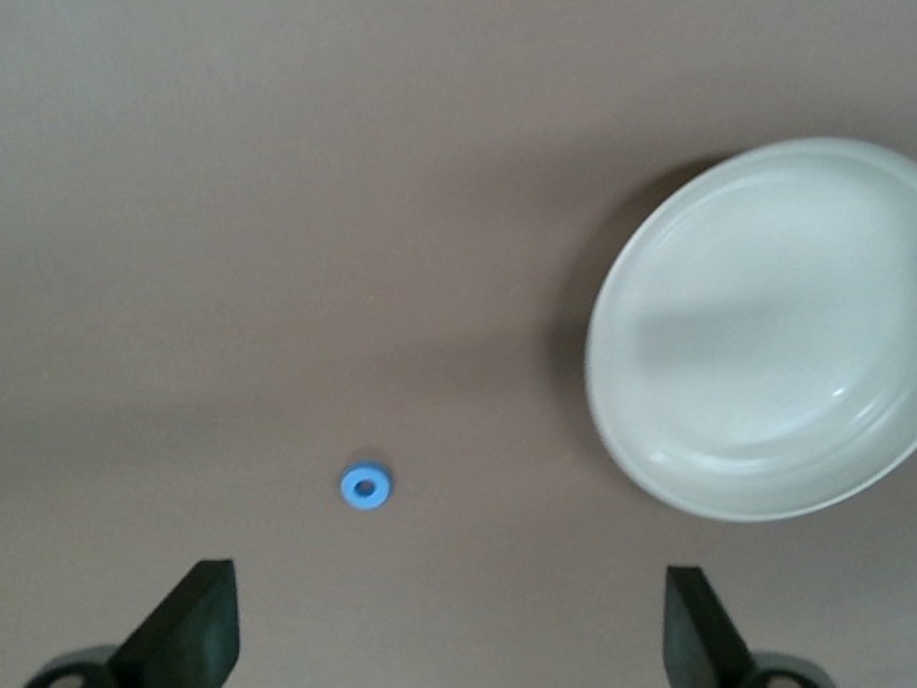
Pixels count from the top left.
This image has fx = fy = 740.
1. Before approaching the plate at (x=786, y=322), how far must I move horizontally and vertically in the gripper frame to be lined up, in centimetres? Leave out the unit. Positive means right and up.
15.7, 3.1
